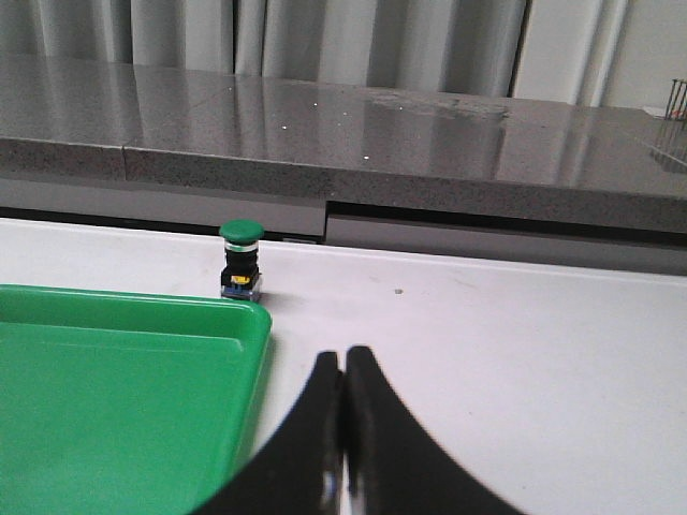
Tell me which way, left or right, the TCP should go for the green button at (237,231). Left
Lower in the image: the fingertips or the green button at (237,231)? The fingertips
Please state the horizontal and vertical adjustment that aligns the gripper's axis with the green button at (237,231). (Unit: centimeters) 9.3 cm left, 8.0 cm down
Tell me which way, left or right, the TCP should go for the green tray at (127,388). Left
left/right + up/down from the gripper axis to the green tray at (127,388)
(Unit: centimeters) 15.8 cm left, 16.3 cm down
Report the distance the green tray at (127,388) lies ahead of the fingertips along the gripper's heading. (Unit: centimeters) Roughly 22.9 cm
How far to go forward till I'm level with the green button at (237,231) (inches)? Roughly 13.5 in
